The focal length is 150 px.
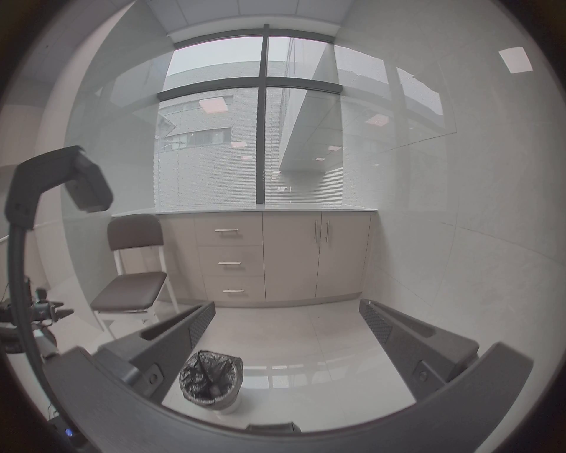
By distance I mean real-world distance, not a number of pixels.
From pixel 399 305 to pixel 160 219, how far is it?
1.638 meters

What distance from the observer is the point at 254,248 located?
95.9 cm

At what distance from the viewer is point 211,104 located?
1.126 meters

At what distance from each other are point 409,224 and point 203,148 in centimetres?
168.1

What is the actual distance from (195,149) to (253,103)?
2.289 feet

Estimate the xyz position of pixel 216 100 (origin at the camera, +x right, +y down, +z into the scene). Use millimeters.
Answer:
(-642, -1206, 1122)

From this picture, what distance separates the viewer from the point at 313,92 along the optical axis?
1244 millimetres

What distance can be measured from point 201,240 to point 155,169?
1.068m

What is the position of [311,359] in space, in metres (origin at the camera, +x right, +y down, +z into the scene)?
(0.161, 0.758, 0.695)

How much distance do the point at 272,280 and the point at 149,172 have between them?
1614 mm

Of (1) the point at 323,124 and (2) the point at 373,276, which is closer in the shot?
(2) the point at 373,276

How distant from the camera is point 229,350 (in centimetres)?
73.1

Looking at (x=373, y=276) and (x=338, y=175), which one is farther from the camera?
(x=338, y=175)

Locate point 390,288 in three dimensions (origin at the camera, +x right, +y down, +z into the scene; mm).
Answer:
(681, 395, 804)

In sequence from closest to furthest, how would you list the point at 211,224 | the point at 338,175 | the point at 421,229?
the point at 421,229, the point at 211,224, the point at 338,175

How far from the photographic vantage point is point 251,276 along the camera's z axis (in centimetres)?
100.2

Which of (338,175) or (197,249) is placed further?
(338,175)

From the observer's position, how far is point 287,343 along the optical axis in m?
0.811

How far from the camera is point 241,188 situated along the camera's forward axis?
4.294 feet

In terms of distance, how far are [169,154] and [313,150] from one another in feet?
4.683

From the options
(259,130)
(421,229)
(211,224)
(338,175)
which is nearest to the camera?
(421,229)

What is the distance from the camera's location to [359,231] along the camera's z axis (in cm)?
98.5

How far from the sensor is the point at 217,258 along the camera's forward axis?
3.139 ft
